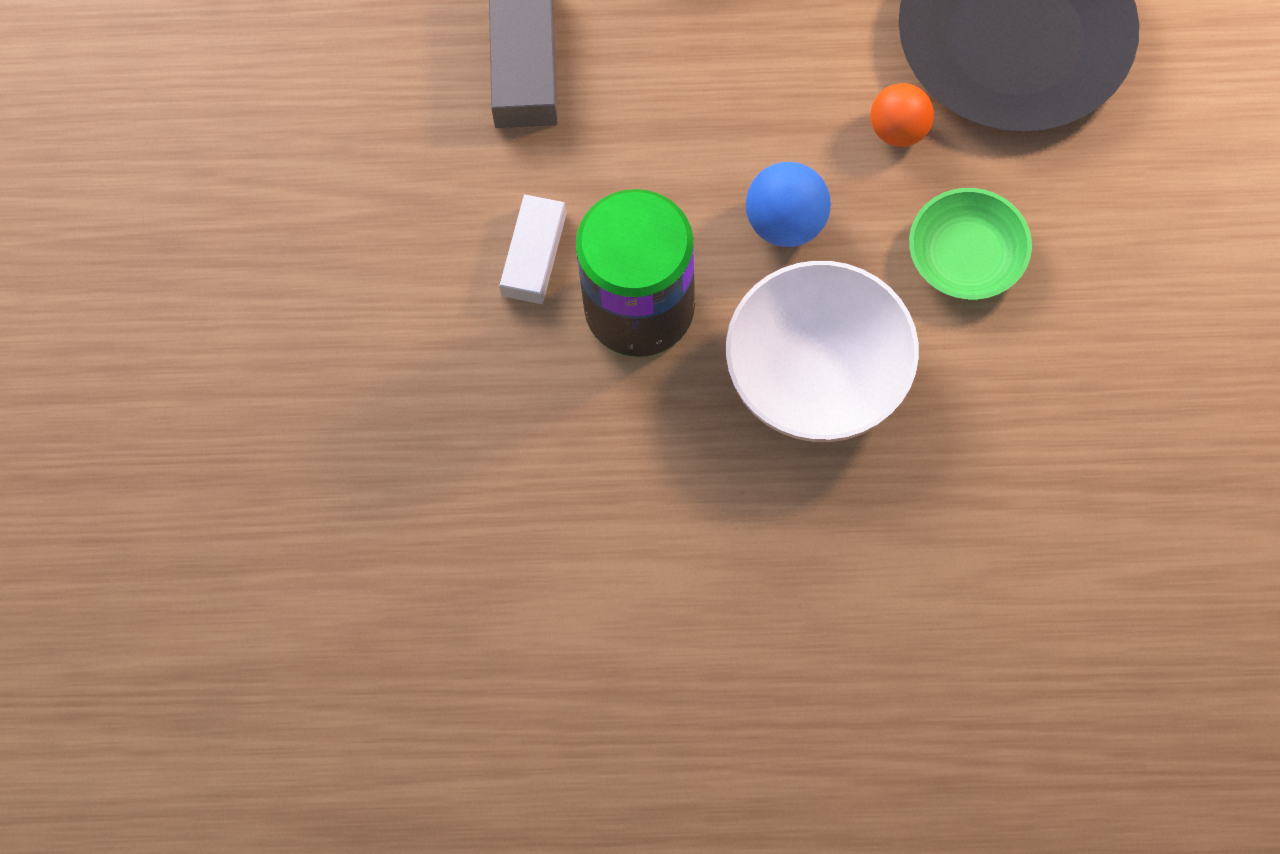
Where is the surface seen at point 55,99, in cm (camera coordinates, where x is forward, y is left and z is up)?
(163.1, 40.9, 22.9)

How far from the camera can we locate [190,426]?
5.069ft

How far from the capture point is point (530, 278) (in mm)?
1553

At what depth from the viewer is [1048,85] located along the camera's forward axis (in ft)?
5.275

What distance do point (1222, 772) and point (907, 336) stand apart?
339mm

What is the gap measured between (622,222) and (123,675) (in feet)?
1.409

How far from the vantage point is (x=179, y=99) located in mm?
1629

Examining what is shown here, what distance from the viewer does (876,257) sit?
61.89 inches

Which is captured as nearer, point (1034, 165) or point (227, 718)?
point (227, 718)

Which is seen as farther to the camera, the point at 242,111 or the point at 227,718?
the point at 242,111

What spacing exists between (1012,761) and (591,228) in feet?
1.391

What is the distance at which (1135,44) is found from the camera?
1599 mm

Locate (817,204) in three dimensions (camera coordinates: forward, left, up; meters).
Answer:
(1.534, -0.117, 0.146)

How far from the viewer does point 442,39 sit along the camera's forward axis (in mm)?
1639

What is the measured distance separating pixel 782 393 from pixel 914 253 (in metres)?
0.130

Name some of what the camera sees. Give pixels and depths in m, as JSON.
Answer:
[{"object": "can", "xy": [636, 272], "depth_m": 1.454}, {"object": "block", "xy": [533, 249], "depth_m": 1.561}]

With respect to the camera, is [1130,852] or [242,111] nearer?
[1130,852]

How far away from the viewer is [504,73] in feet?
5.228
